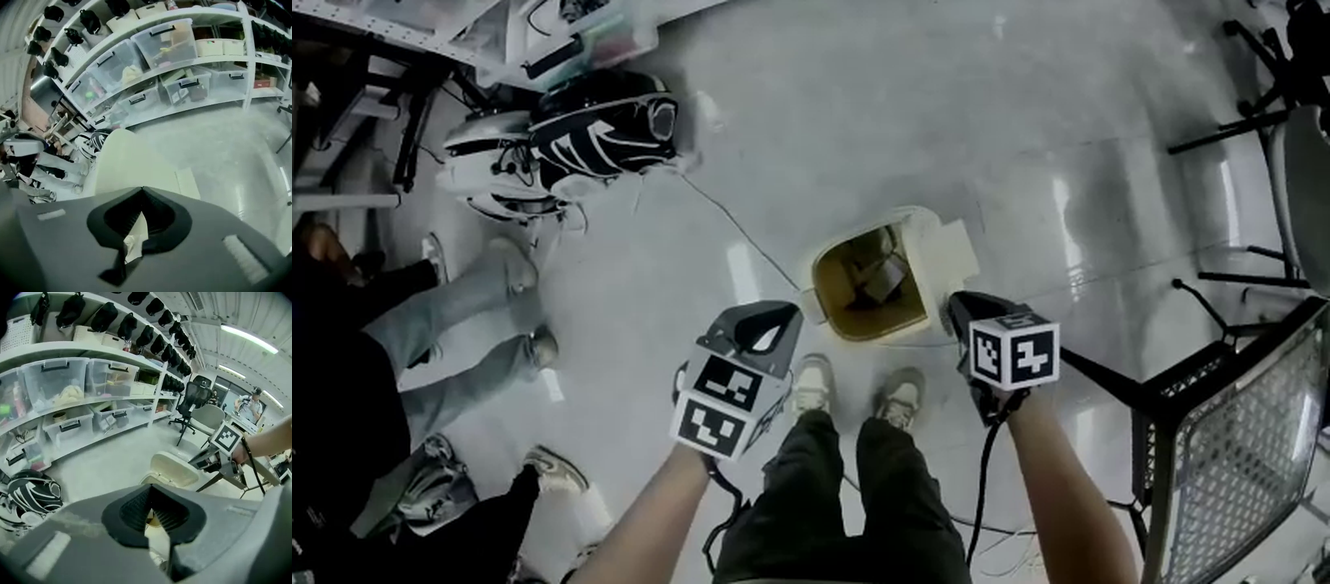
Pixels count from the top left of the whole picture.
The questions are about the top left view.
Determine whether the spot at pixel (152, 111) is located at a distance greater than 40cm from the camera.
Yes.
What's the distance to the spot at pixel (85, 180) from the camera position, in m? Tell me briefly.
Looking through the camera, the spot at pixel (85, 180) is about 1.056m away.
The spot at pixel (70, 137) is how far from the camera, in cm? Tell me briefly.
The spot at pixel (70, 137) has a depth from the camera of 254.7cm.
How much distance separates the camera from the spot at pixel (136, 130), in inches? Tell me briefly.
The spot at pixel (136, 130) lies at roughly 47.4in from the camera.
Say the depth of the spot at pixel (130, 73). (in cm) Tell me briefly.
In this image, the depth of the spot at pixel (130, 73) is roughly 55.4cm.
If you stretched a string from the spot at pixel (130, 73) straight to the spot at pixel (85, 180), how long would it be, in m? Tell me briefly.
From the spot at pixel (130, 73) to the spot at pixel (85, 180) it is 1.412m.
